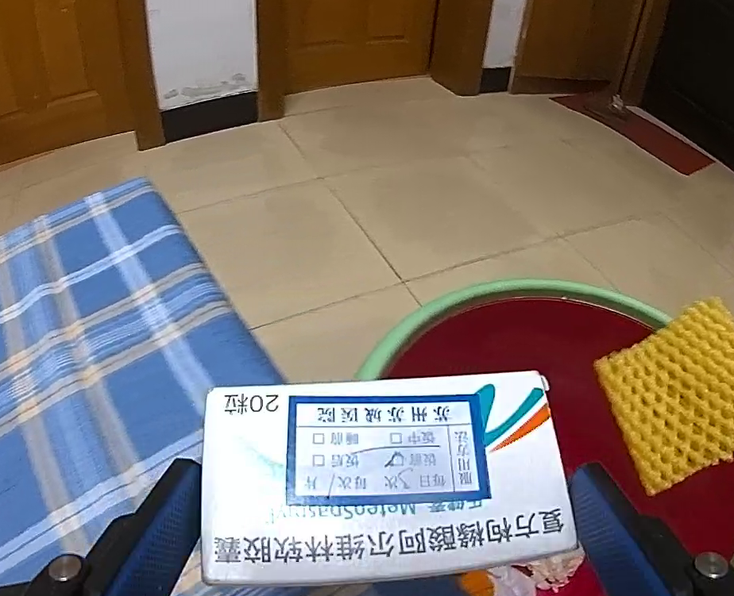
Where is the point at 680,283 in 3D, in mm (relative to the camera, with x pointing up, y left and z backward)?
(54, -879, -1172)

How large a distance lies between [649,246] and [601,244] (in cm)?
18.2

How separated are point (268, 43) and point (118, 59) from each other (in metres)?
0.556

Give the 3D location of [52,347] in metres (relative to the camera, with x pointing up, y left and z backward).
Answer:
(-0.024, 0.173, -0.227)

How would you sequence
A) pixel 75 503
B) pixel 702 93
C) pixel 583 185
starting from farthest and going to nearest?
pixel 702 93 → pixel 583 185 → pixel 75 503

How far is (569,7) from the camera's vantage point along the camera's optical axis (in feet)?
6.018

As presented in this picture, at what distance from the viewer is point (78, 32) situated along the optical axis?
133.3cm

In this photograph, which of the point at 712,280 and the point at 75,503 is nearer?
the point at 75,503

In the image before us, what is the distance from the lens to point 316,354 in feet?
3.107

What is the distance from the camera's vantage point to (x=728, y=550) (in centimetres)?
18.6

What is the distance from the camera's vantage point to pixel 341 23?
179.3 centimetres

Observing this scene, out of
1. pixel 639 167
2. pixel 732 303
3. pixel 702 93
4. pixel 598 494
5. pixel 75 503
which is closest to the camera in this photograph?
pixel 598 494

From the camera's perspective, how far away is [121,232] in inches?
11.90

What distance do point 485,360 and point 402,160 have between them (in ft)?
4.223

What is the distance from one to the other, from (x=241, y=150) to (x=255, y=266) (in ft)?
1.973

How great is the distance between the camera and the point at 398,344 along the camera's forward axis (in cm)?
26.5

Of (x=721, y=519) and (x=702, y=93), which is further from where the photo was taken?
(x=702, y=93)

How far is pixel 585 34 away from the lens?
1974 mm

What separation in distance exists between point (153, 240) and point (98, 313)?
0.067 m

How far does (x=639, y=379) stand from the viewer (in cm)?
21.1

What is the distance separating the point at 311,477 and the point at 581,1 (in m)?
2.462

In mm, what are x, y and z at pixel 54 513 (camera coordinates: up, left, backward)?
(-89, 136, -163)

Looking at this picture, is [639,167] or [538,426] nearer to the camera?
[538,426]
